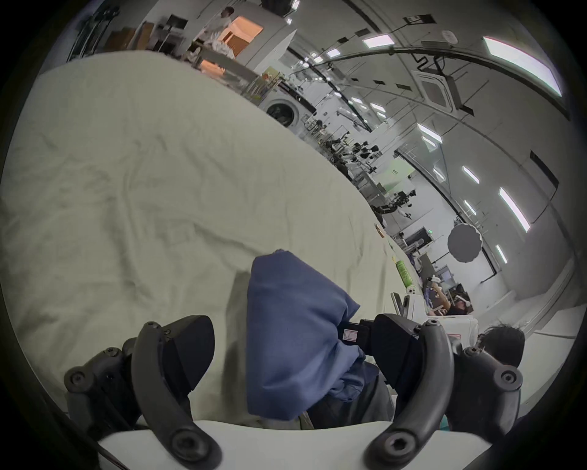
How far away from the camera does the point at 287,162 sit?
0.50 meters

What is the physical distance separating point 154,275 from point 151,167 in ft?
0.45

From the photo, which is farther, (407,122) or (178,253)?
(407,122)

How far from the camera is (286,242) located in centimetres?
27.7

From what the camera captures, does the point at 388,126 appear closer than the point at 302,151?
No

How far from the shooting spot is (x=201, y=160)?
0.23 m

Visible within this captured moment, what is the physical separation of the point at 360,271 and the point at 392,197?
4.89 meters

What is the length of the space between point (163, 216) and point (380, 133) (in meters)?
8.21

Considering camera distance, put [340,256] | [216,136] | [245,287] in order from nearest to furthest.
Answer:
[245,287], [216,136], [340,256]

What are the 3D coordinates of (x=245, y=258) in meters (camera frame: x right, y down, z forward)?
(-0.057, 0.027, 0.198)

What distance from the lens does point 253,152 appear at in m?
0.38

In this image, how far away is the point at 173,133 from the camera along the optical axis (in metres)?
0.21

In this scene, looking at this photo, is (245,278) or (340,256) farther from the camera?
(340,256)

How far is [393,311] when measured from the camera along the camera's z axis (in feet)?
1.51

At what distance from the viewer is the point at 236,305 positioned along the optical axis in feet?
0.51

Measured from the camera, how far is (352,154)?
551.6cm

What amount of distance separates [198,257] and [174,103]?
1.256ft

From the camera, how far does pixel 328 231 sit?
1.373ft

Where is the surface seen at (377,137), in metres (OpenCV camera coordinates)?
(3.554, -4.163, 6.099)

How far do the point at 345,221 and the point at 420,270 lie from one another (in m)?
3.39

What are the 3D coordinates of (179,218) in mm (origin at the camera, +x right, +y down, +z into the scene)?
(-122, -19, 159)

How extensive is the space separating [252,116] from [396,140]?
319.62 inches

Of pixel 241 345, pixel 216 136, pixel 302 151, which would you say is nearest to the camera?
pixel 241 345
